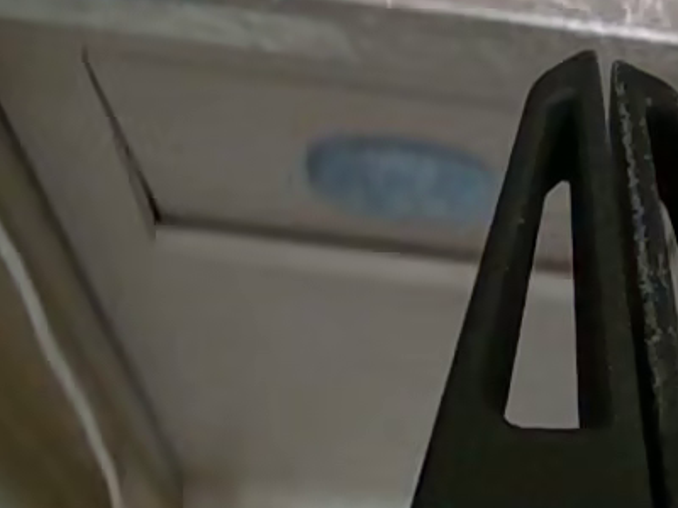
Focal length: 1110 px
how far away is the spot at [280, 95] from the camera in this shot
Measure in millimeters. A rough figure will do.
523

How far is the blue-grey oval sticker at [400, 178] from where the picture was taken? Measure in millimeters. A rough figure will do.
594

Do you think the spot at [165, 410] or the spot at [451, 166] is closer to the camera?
spot at [451, 166]

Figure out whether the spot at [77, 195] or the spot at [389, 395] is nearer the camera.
spot at [77, 195]

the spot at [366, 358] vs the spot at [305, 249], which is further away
spot at [366, 358]

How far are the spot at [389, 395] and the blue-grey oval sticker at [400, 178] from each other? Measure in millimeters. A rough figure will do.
338

